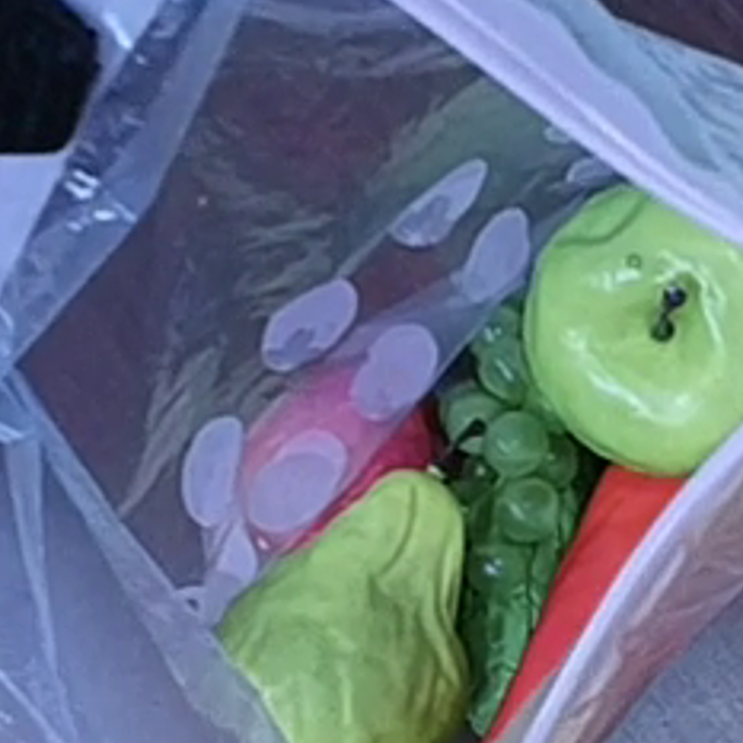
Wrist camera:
Question: Suppose the green fruit at (x=358, y=639) stays put and the green apple is blown away from it. Would the green apple drift to the right in the photo? Format: JSON
Answer: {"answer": "yes"}

Question: If this image were rotated a full 360 degrees, on which side of the green apple would the green fruit at (x=358, y=639) be, right or left? Format: JSON
Answer: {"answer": "left"}

Question: If this photo were rotated 180 degrees, which would then sit nearer the bottom edge, the green fruit at (x=358, y=639) or the green apple? Format: JSON
Answer: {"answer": "the green apple"}

